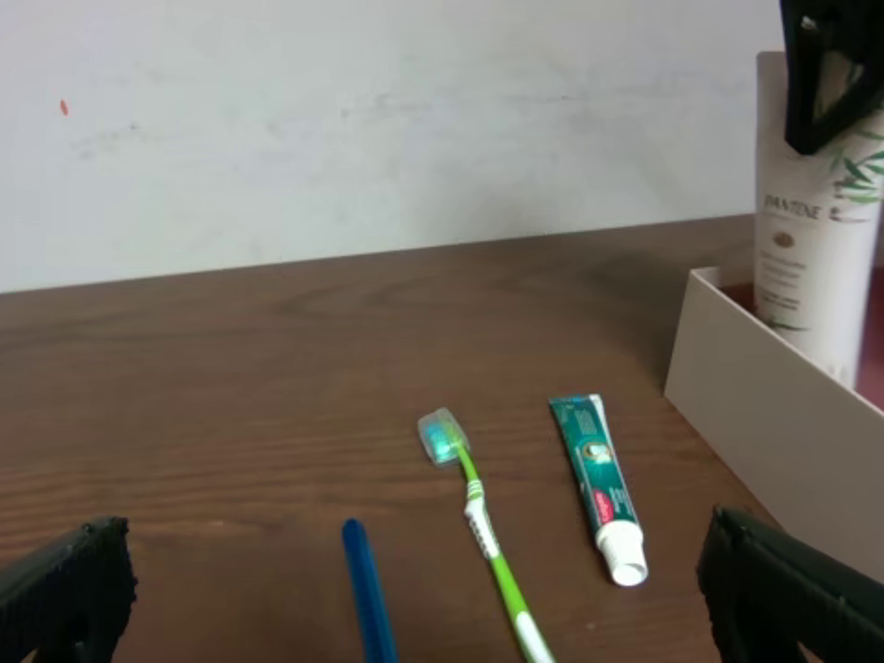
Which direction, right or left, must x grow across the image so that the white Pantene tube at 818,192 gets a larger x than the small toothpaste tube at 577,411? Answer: right
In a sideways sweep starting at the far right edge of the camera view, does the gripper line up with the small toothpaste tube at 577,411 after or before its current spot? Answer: before
